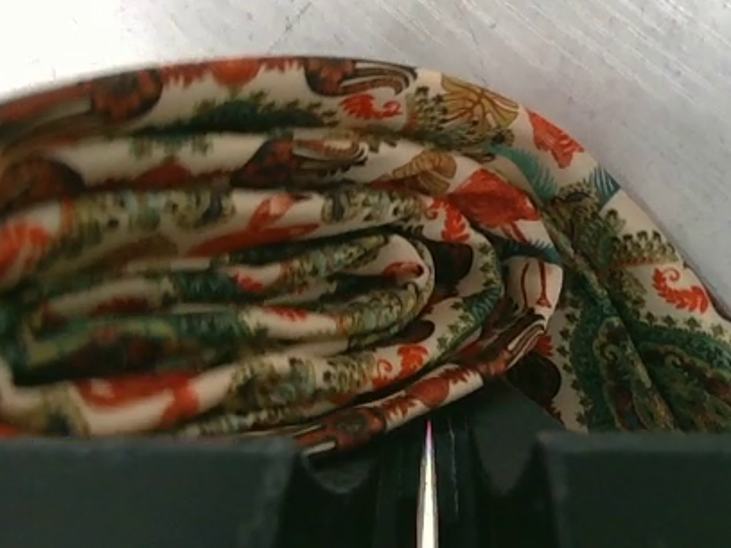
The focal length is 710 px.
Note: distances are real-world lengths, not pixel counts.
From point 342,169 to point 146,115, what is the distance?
0.085 ft

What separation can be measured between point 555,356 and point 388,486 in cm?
5.7

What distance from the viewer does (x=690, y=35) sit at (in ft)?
0.322

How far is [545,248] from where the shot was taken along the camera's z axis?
0.106 m

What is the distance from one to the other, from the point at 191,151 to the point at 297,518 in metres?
0.049

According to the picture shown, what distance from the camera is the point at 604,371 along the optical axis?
12.2 cm

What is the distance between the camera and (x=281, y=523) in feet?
0.125

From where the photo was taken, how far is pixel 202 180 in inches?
3.22

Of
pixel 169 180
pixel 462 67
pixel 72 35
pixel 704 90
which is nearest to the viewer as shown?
pixel 169 180

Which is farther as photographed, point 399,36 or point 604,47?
point 399,36

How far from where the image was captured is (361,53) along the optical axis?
0.133 metres

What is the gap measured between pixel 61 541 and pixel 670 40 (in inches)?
4.00

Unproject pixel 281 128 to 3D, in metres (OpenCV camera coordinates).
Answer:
(-0.010, -0.018, 0.085)

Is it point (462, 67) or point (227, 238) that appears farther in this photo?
point (462, 67)

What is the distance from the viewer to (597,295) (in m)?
0.118

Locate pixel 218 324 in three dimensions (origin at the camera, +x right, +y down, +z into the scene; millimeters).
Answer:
(-17, 6, 83)

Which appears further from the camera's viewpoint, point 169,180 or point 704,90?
point 704,90

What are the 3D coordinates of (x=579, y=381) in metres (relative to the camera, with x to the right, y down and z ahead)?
(0.038, 0.019, 0.124)

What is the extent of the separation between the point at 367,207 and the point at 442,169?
0.013 metres

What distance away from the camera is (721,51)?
3.82 inches

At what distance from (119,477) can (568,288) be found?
9.7 cm

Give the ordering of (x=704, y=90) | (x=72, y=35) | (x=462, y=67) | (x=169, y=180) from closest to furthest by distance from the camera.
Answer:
(x=169, y=180)
(x=704, y=90)
(x=462, y=67)
(x=72, y=35)

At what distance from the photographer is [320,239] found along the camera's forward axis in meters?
0.092
